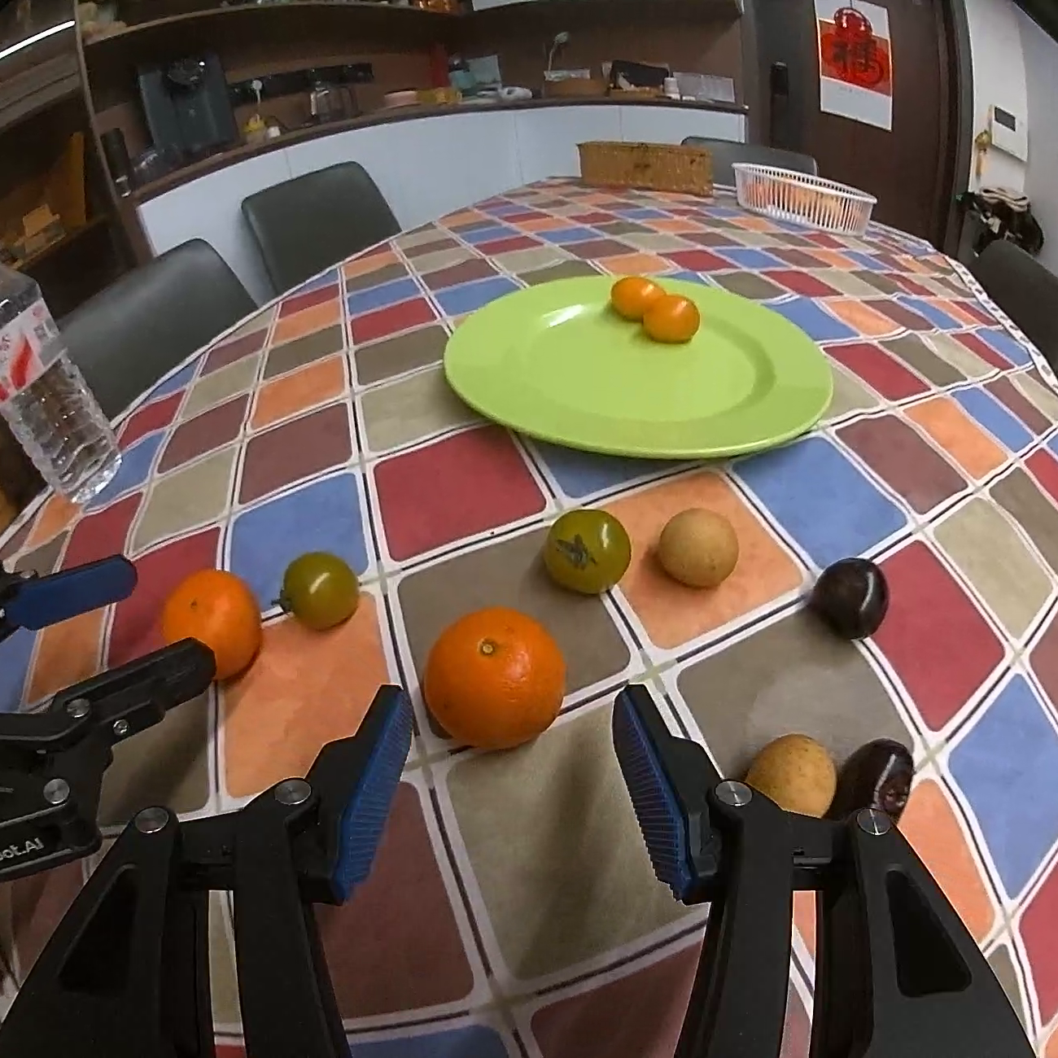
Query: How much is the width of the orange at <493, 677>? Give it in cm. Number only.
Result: 3.7
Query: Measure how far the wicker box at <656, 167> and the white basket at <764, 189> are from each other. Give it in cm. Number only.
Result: 21.5
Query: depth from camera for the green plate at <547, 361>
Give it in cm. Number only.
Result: 27.1
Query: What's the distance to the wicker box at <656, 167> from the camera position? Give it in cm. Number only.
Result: 67.7
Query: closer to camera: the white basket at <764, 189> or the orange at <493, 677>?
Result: orange
